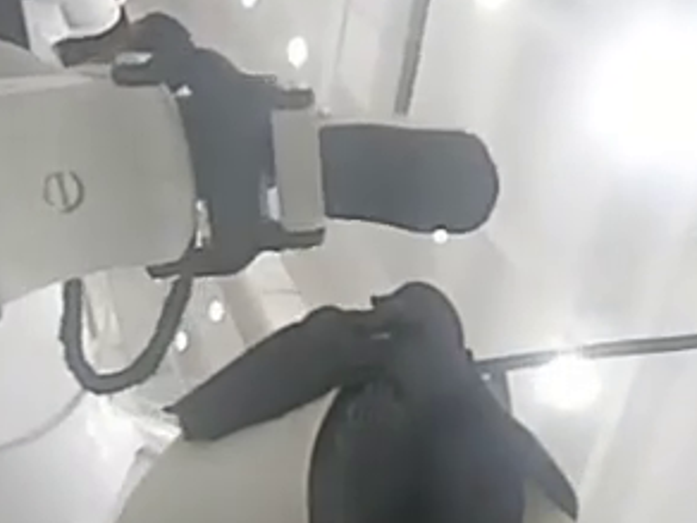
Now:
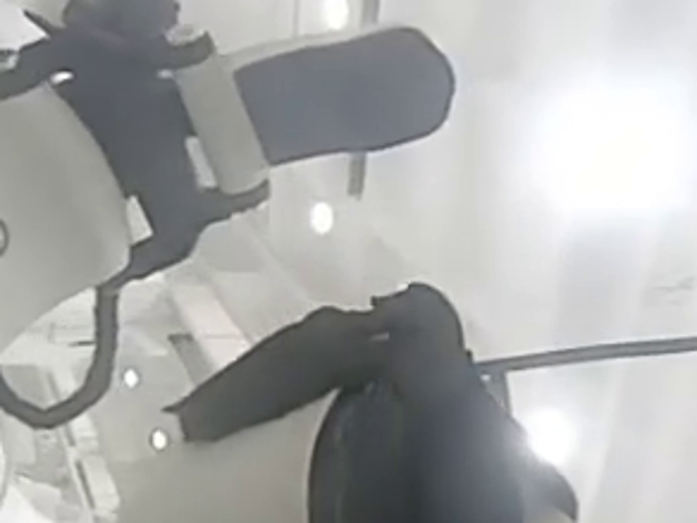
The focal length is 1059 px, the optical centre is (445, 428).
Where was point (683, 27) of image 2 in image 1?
out of view
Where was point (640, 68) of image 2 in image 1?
out of view
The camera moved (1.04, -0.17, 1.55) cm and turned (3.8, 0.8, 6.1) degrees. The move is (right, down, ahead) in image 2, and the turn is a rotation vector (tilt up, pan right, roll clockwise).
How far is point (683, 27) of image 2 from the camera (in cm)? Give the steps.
Match in image 1: out of view, so can't triangulate
Estimated depth ≈ 455.4 cm
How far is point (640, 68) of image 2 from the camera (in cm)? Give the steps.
Match in image 1: out of view, so can't triangulate
Estimated depth ≈ 472.2 cm
